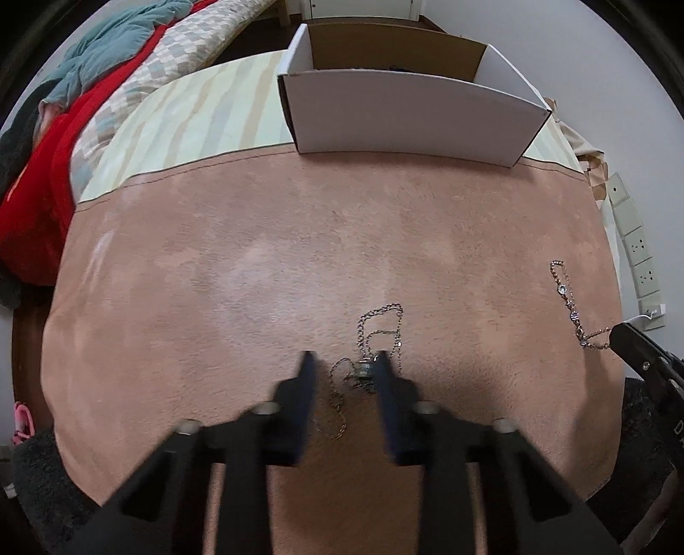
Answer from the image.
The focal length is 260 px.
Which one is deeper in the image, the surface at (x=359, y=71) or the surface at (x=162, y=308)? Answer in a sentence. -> Between the surface at (x=359, y=71) and the surface at (x=162, y=308), the one that lies farther from the camera is the surface at (x=162, y=308).
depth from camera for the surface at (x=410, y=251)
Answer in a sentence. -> The distance from the camera to the surface at (x=410, y=251) is 15.0 cm.
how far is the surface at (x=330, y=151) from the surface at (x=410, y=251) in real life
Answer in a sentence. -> Measured in 3D, the distance from the surface at (x=410, y=251) to the surface at (x=330, y=151) is 9.4 cm.
